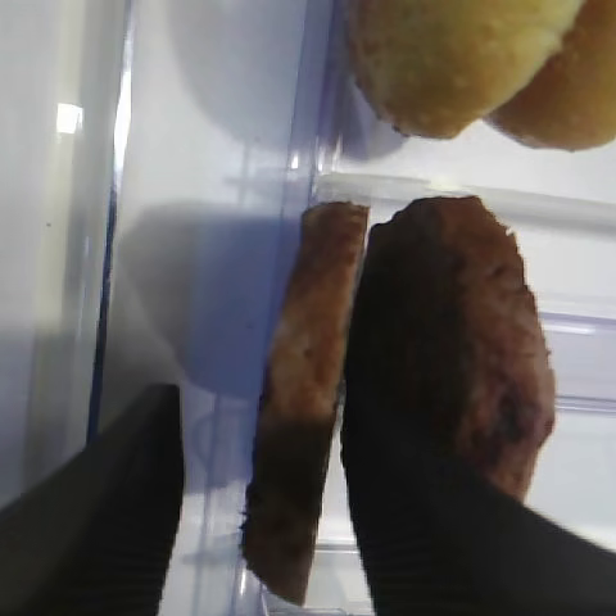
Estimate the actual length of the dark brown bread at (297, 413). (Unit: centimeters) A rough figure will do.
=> approximately 8 centimetres
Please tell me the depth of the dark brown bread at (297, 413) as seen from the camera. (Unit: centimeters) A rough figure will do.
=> approximately 11 centimetres
